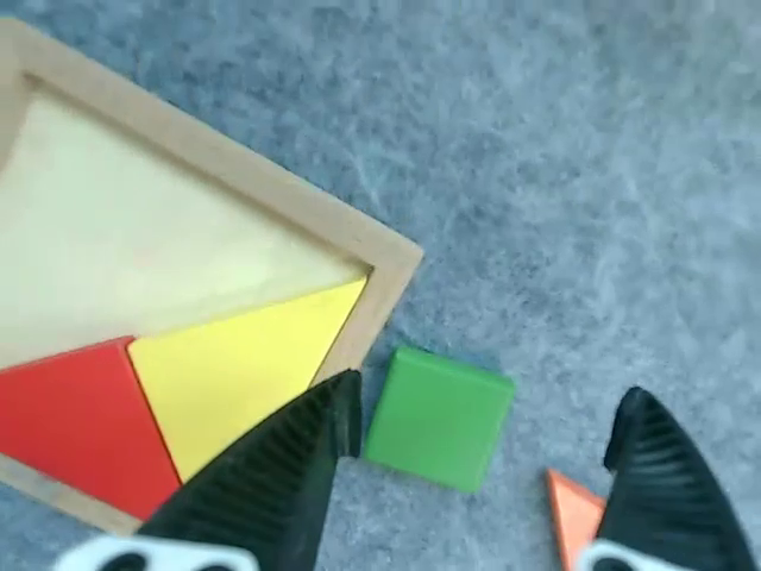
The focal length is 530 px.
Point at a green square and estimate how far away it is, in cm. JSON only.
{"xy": [438, 415], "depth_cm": 15.2}
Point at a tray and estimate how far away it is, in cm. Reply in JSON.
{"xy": [394, 276], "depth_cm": 14.5}
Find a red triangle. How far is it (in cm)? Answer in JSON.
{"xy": [67, 415], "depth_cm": 15.2}
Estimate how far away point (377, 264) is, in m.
0.145
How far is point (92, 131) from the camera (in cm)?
14.4
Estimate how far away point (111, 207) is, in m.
0.148
